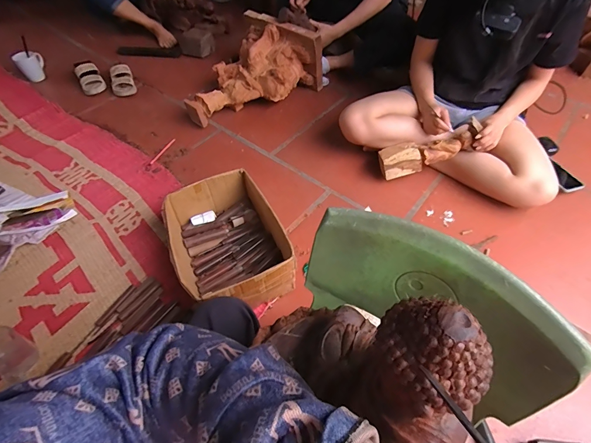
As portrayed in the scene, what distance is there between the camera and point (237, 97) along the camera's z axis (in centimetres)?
119.3

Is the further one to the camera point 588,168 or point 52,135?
point 52,135

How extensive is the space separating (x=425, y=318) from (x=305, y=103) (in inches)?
48.59

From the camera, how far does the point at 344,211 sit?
1.242 ft

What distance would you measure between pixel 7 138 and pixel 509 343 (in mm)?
1494

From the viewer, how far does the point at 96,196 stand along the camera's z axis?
3.312 feet

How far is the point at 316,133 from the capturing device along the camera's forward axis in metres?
1.183

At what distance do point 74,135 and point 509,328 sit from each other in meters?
1.350

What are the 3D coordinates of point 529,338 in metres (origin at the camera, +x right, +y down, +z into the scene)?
(0.223, 0.111, 0.311)

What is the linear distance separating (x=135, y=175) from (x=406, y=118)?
879 mm

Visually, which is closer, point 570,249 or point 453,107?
point 570,249

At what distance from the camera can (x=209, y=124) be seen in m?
1.187

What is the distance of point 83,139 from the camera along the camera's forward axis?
3.802 feet

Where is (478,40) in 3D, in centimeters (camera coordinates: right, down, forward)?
(52.0, -51.5, 93.2)

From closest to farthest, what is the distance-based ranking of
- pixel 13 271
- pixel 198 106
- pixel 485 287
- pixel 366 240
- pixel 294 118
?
pixel 485 287 → pixel 366 240 → pixel 13 271 → pixel 198 106 → pixel 294 118

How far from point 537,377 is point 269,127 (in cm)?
111.3

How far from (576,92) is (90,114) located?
1.887 meters

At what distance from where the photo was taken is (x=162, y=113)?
1347mm

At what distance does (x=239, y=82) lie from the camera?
118.1cm

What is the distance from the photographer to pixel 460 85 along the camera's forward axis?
3.337 ft

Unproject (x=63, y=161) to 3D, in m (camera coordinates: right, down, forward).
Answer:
(-0.772, -0.200, 1.091)

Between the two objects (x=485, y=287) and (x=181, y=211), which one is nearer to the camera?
(x=485, y=287)

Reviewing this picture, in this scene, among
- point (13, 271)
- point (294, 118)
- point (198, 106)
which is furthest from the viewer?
point (294, 118)
